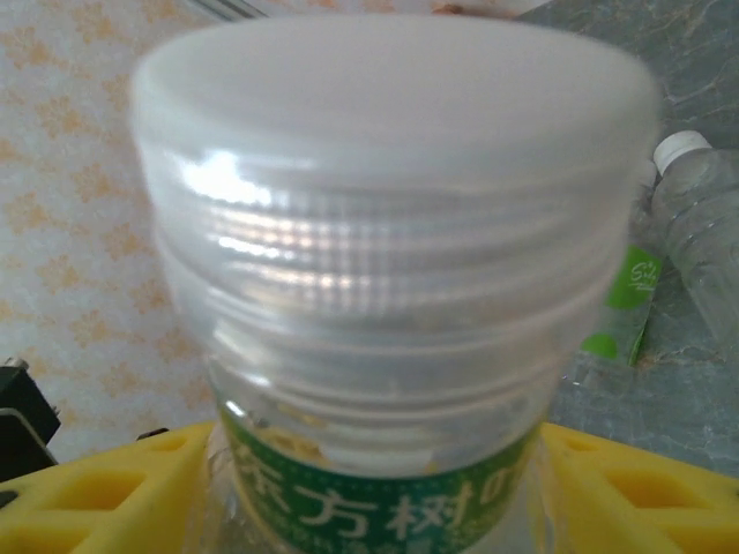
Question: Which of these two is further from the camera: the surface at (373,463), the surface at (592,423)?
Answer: the surface at (592,423)

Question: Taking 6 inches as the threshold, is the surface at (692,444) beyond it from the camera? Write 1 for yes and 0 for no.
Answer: 1

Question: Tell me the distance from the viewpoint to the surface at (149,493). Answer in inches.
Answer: 2.5 inches

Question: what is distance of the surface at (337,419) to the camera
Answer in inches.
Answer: 2.5 inches

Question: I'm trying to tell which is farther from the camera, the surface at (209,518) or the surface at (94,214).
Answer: the surface at (94,214)

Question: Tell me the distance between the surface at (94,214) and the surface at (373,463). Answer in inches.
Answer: 29.0 inches

